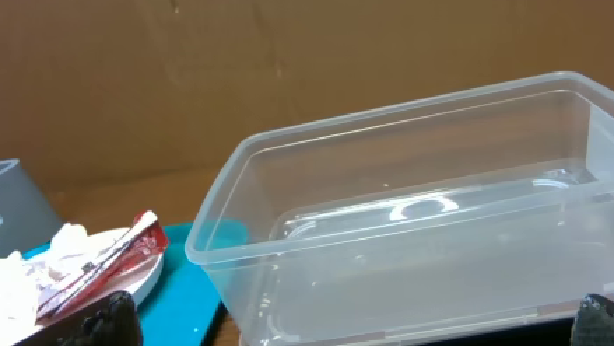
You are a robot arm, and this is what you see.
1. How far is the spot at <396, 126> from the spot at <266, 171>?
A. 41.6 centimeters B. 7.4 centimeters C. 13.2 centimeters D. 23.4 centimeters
C
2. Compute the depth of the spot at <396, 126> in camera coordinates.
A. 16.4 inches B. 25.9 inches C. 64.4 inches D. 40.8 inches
A
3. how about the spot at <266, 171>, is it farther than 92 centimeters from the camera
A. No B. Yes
A
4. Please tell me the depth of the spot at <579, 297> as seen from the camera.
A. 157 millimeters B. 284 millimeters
B
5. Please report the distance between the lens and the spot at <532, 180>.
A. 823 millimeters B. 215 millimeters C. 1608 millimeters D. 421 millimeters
D
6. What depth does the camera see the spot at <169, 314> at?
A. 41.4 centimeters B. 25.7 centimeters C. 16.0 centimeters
A
